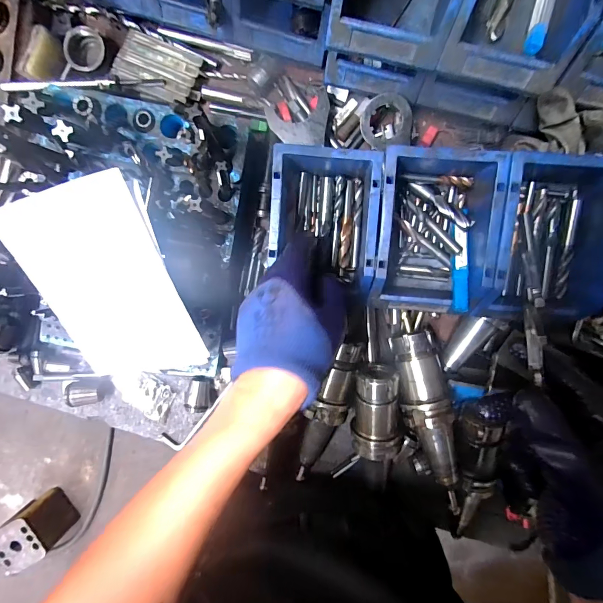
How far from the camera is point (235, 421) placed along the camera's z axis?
0.260m

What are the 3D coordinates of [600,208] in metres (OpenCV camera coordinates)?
(0.272, -0.084, 0.324)

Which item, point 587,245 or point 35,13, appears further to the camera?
point 35,13

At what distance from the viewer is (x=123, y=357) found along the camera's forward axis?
441 millimetres

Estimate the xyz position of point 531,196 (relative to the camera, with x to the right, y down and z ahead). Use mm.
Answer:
(228, -104, 353)

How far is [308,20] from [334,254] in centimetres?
25.9

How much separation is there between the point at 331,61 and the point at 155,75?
0.203m

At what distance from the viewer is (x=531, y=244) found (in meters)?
0.356

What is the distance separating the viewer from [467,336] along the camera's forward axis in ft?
1.343

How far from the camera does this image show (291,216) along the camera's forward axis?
1.258ft

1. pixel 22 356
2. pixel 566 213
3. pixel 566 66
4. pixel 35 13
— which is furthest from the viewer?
pixel 22 356

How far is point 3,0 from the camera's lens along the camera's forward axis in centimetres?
37.7

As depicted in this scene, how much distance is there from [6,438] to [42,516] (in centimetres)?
34.2

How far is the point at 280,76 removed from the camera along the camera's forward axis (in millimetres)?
423

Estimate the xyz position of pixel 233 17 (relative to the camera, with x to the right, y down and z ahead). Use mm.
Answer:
(-73, -307, 383)

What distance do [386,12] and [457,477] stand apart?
0.490m

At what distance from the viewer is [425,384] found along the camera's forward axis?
0.395 m

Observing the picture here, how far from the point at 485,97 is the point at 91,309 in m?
0.487

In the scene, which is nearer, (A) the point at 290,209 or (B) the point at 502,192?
(B) the point at 502,192

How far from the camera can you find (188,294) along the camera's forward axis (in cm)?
40.4

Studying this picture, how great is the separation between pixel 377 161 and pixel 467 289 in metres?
0.150

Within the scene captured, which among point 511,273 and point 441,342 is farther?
point 441,342

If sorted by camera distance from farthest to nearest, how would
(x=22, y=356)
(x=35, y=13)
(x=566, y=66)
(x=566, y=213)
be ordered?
(x=22, y=356) → (x=35, y=13) → (x=566, y=213) → (x=566, y=66)
